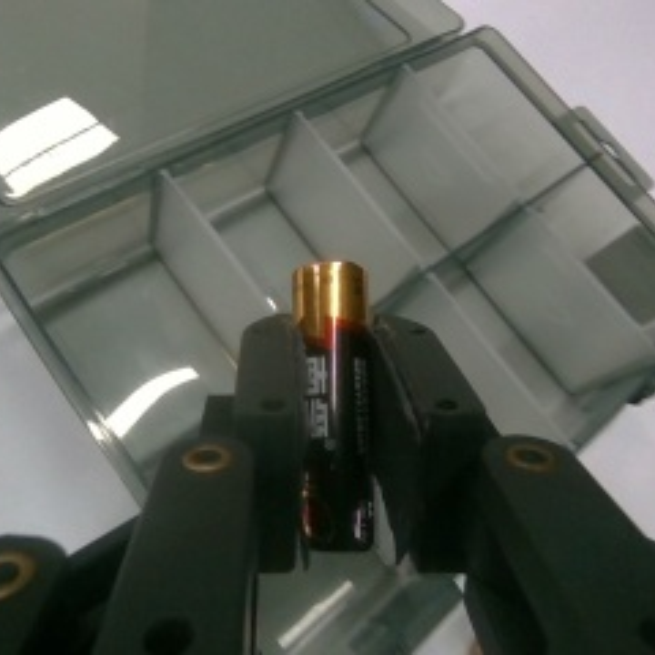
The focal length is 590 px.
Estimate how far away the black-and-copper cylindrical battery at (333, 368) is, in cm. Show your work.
Actual size ≈ 4.3 cm
Edges: (329, 262), (340, 549)
Apparent size = √((340 - 329)² + (549 - 262)²) = 287 px
Depth = focal length · actual size / apparent size = 590 · 4.3 / 287 = 8.8 cm
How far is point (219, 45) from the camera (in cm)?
23.6
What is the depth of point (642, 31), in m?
0.320
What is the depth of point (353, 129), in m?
0.229
